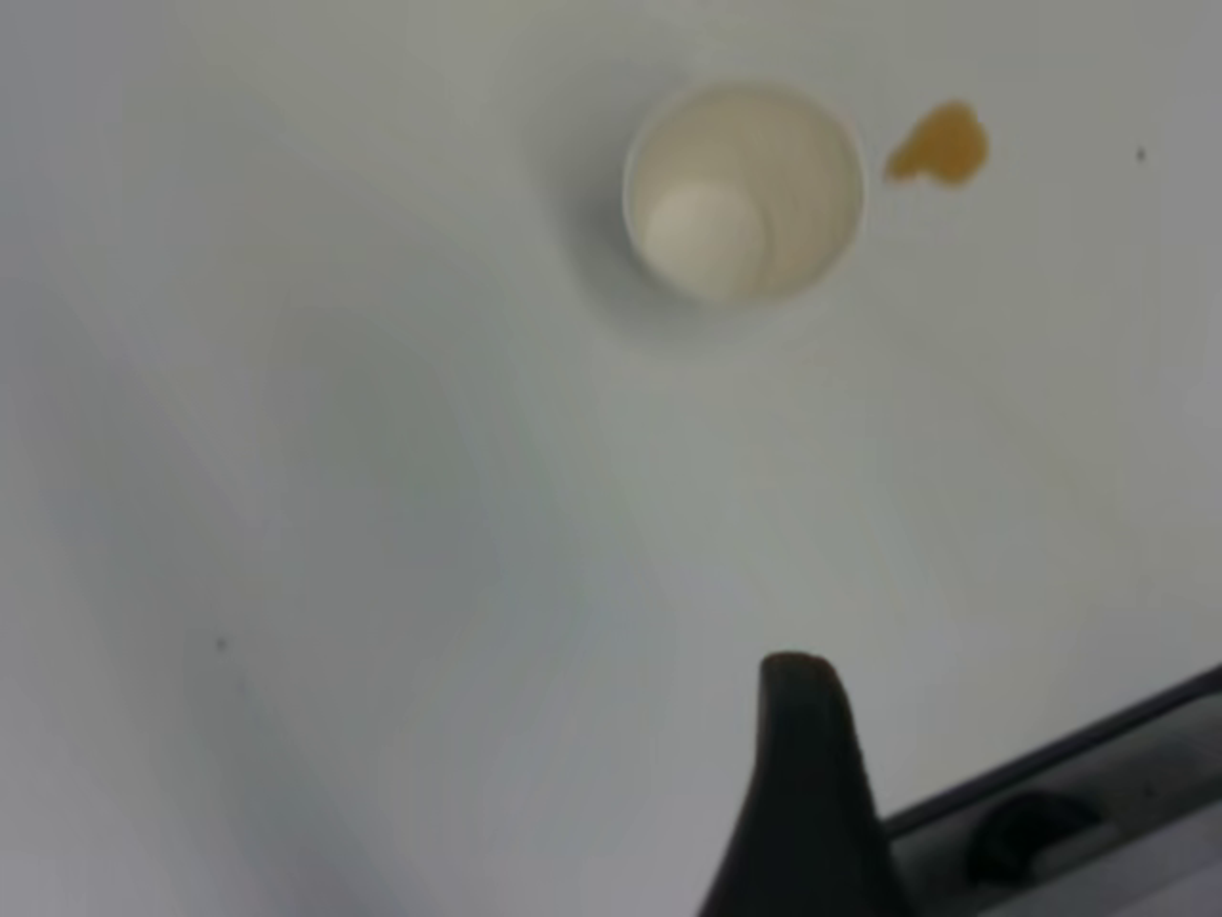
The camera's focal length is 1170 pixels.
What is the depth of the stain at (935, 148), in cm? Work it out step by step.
Actual size ~ 3.6 cm
Edges: (913, 129), (971, 179)
Size in pixels = sqrt((971 - 913)**2 + (179 - 129)**2) = 77 px
Distance from the camera = focal length * actual size / size in pixels = 1170 * 3.6 / 77 = 54.7 cm
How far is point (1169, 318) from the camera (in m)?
0.563
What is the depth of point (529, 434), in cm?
54.8
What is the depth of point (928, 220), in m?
0.559
